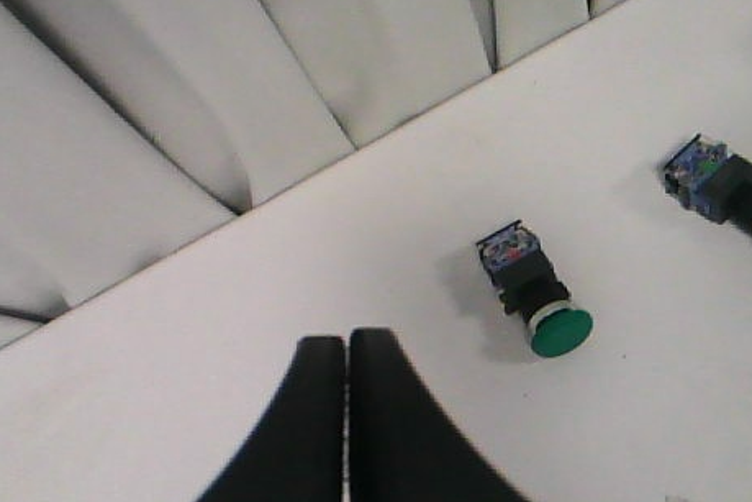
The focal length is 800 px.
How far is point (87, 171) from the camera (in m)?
0.478
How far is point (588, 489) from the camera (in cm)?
42.2
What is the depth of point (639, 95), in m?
0.535
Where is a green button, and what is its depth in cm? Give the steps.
Position in the image: (566, 328)
Edges: (532, 349), (590, 315)
Apparent size = √((590 - 532)² + (349 - 315)²) = 67 px
Real size ≈ 3.8 cm
Distance = focal length × real size / apparent size = 800 × 3.8 / 67 = 45.4 cm
